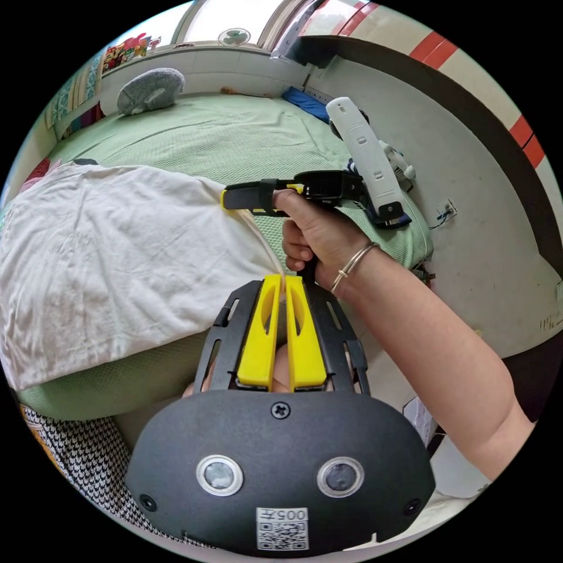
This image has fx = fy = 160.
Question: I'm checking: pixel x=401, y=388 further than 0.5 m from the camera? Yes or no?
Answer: yes

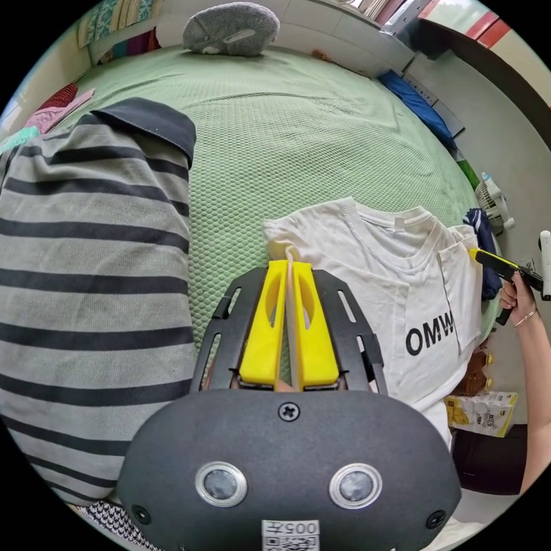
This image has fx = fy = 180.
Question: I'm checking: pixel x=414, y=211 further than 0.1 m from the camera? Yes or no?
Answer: yes

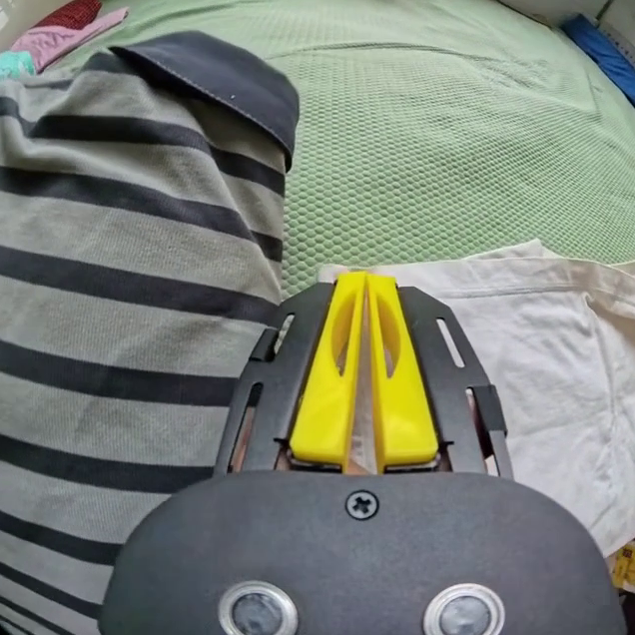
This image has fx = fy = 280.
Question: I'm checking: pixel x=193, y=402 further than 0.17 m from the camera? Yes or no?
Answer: no

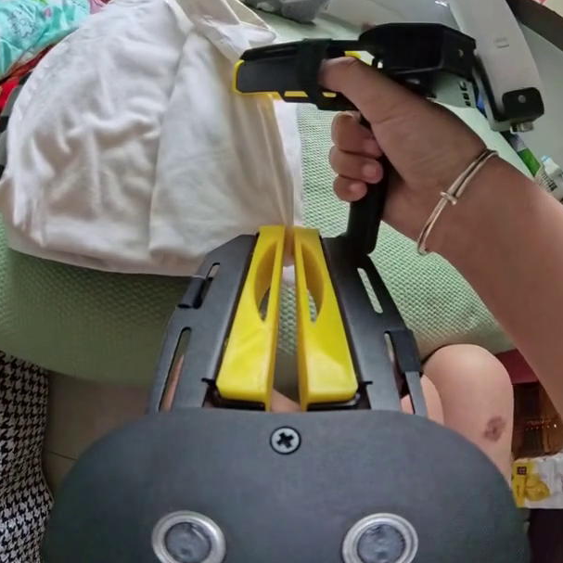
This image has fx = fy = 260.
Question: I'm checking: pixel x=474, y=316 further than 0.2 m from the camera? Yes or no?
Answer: yes

